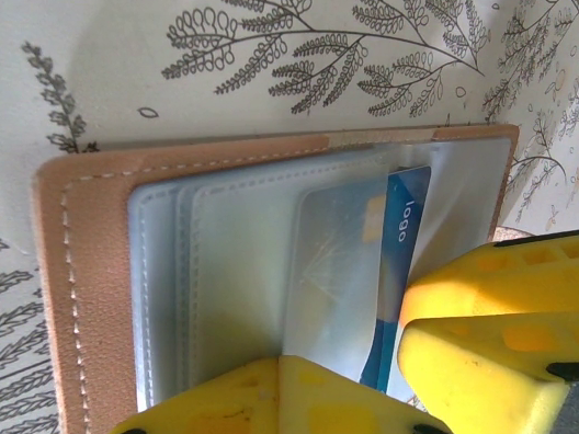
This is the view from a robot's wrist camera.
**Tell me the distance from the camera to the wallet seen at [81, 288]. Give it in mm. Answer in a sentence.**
Measured from the camera, the wallet seen at [81, 288] is 65mm away.

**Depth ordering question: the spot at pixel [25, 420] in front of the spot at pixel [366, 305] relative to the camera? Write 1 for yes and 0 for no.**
1

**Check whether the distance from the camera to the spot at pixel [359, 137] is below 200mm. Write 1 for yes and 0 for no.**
1

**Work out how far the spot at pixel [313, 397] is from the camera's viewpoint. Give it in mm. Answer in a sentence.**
The spot at pixel [313, 397] is at a depth of 73mm.

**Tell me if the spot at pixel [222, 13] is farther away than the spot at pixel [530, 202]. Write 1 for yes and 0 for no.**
0

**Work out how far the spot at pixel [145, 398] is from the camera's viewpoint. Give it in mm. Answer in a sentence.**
From the lens, the spot at pixel [145, 398] is about 78mm away.

